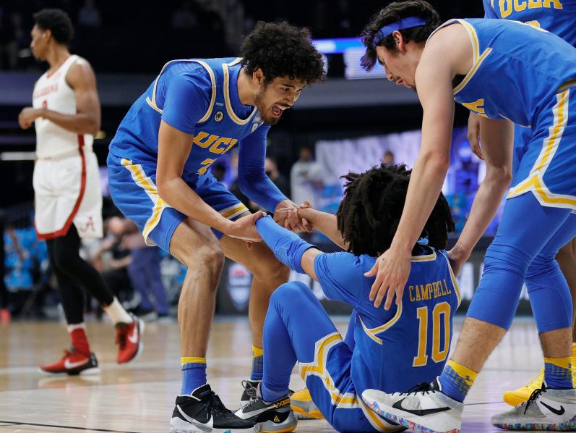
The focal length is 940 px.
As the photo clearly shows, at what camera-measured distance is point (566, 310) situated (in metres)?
3.28

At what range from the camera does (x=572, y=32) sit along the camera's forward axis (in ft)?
12.6

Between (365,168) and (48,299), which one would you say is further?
(365,168)

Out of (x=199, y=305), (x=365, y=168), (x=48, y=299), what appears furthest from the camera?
(x=365, y=168)

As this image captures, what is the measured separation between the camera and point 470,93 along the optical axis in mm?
2998

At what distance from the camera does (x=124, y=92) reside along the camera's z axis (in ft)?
68.0

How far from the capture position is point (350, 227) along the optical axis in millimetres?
2932

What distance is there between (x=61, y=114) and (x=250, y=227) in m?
2.91

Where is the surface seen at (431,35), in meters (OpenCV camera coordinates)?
(0.45, -0.57, 2.97)

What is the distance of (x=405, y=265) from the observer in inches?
109

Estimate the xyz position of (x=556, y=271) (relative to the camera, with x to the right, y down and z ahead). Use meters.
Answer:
(0.94, 0.19, 3.30)

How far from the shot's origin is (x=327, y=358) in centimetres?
301

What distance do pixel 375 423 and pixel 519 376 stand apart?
2.13 meters

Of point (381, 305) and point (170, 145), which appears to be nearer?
point (381, 305)

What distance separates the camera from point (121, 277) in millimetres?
13249

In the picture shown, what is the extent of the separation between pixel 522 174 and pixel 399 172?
15.1 inches

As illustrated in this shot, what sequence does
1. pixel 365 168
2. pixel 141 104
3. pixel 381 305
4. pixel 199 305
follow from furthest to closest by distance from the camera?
1. pixel 365 168
2. pixel 141 104
3. pixel 199 305
4. pixel 381 305

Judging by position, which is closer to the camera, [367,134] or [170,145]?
[170,145]

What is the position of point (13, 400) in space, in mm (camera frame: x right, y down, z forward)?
(-1258, 840, 4314)

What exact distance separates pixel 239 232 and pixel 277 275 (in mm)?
484

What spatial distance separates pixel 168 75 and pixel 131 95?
17.5m

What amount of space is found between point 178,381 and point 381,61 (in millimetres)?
2438

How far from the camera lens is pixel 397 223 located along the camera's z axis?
2.91 m
